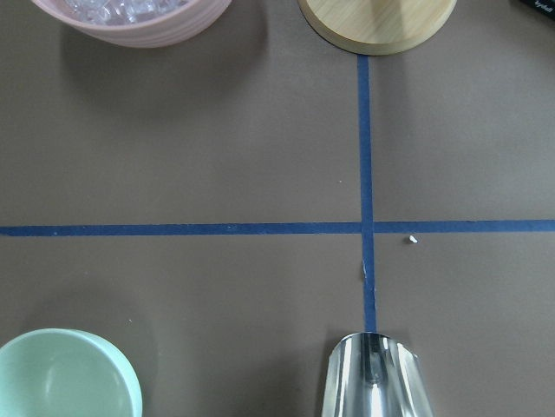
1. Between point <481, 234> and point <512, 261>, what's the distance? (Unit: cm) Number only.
3.4
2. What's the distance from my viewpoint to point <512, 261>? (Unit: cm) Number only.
34.2
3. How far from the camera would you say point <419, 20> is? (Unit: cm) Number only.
35.5
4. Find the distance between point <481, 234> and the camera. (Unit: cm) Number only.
34.6
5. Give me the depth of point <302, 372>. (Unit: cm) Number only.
34.6
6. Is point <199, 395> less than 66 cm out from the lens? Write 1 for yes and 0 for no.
1
